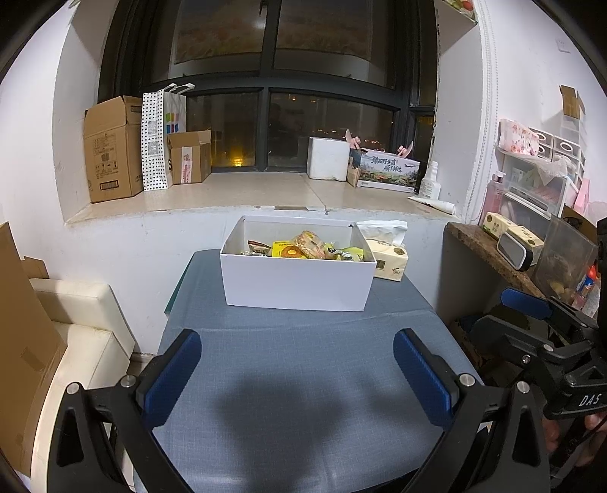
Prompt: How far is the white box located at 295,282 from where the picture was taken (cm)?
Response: 42.5 centimeters

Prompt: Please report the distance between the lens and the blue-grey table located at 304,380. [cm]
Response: 32.6 centimeters

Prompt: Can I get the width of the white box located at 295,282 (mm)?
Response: 283 millimeters

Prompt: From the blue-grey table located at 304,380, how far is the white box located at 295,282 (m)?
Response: 0.175 meters

